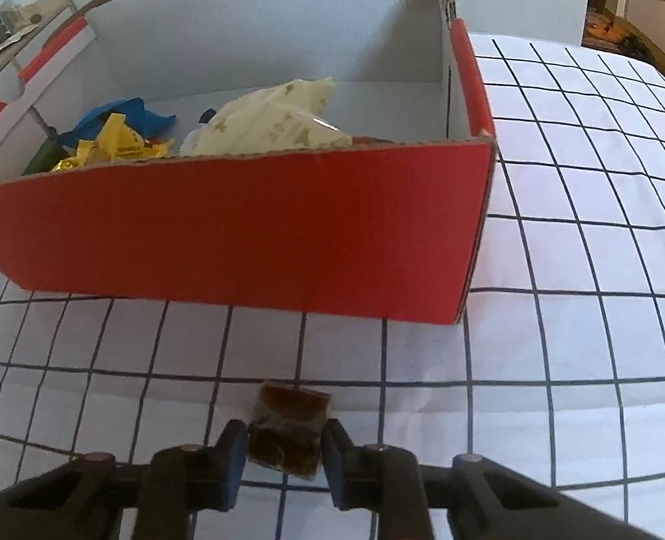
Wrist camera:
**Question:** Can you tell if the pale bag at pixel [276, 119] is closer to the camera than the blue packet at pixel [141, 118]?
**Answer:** yes

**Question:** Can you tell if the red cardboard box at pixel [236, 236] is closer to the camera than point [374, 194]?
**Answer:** no

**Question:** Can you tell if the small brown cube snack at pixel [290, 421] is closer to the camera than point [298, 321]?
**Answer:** yes

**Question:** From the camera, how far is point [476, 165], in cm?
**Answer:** 10.8 cm

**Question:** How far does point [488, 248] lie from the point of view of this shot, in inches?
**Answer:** 8.4 in

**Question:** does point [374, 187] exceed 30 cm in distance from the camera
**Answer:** no

